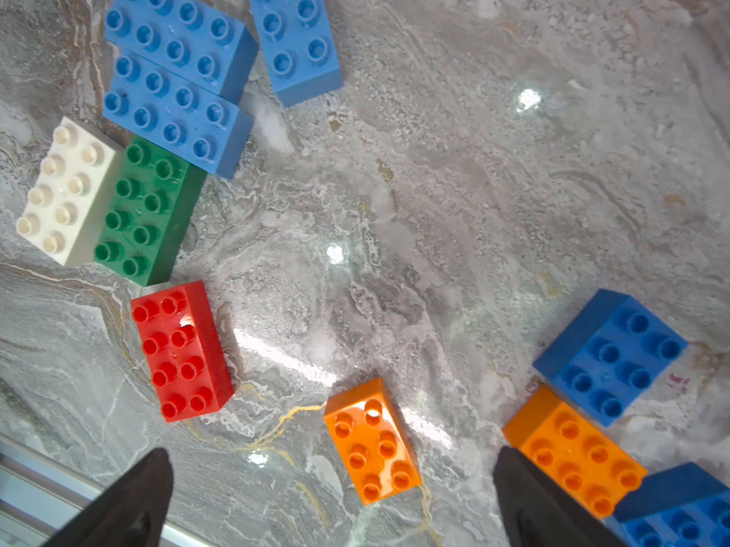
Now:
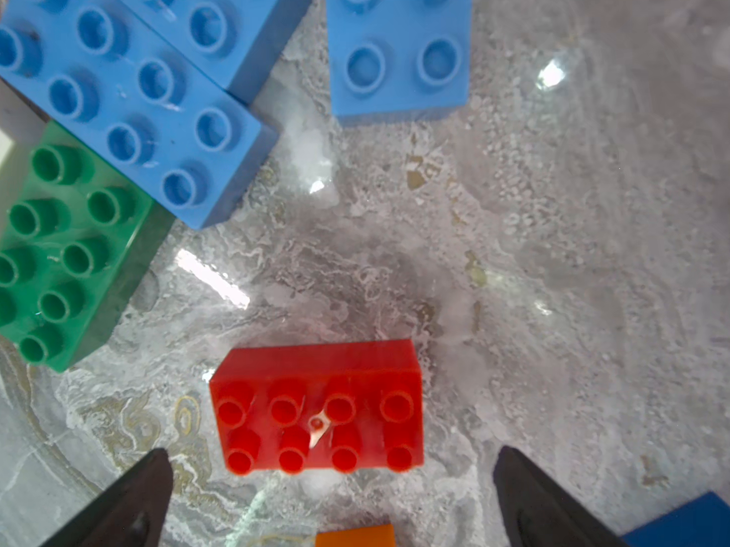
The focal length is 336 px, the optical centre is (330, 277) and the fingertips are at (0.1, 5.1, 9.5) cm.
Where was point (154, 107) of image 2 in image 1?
[184, 110]
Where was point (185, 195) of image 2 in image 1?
[205, 150]
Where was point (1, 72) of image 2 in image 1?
[109, 116]
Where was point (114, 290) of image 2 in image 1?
[172, 227]
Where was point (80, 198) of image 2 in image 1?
[151, 170]
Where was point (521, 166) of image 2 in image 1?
[393, 101]
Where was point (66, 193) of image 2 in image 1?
[143, 171]
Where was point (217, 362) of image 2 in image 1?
[240, 276]
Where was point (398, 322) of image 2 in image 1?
[346, 217]
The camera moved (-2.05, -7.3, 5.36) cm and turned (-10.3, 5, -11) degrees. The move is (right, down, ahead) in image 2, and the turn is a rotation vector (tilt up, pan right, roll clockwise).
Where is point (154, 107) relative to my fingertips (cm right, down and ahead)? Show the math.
Same point in image 1: (184, 110)
Lens distortion: small, but non-square pixels can throw off triangulation
Estimated depth: about 8.2 cm
Right of the camera: about -4.3 cm
Down from the camera: about -3.9 cm
Offset = (right, down, depth) - fingertips = (-4.3, -3.9, 8.2) - (0.1, 5.1, 9.5) = (-4.4, -9.0, -1.3) cm
Between the fingers? no
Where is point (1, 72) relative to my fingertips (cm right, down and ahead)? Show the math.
Same point in image 1: (109, 116)
Lens distortion: small, but non-square pixels can throw off triangulation
Estimated depth: about 8.3 cm
Right of the camera: about -8.2 cm
Down from the camera: about -4.7 cm
Offset = (right, down, depth) - fingertips = (-8.2, -4.7, 8.3) - (0.1, 5.1, 9.5) = (-8.3, -9.8, -1.2) cm
Between the fingers? no
